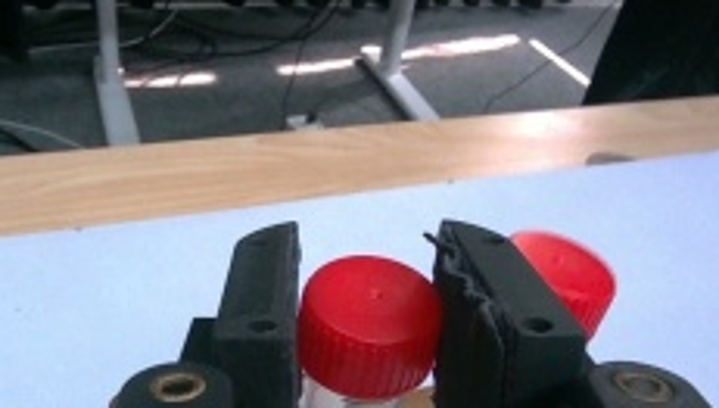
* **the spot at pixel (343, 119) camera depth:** 167.2cm
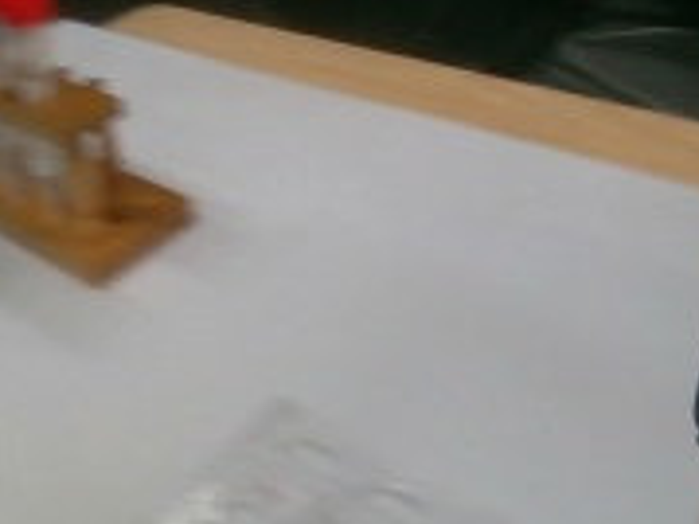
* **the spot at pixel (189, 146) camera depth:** 48.7cm
